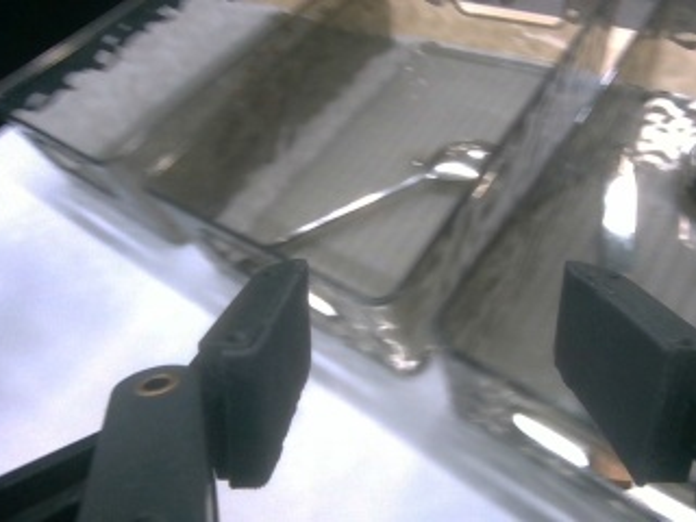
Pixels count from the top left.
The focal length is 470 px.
Along the viewing direction, how far away is pixel 35,301?
(A) 62.0 cm
(B) 32.5 cm
Answer: B
i need the depth for pixel 133,303
(A) 17.2 cm
(B) 30.4 cm
(C) 53.5 cm
Answer: B
Depth of pixel 494,257 from the viewer?
(A) 18.1 cm
(B) 8.8 cm
Answer: A
